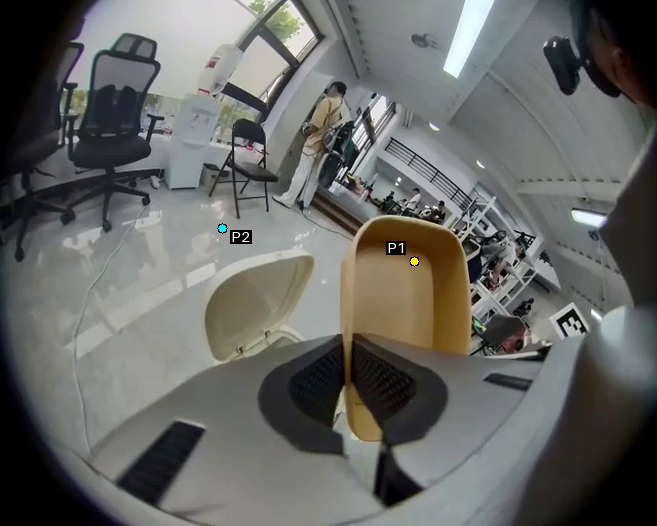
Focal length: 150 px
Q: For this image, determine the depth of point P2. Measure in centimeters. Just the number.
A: 96.7
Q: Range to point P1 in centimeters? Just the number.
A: 13.7
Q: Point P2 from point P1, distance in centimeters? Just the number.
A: 126.6
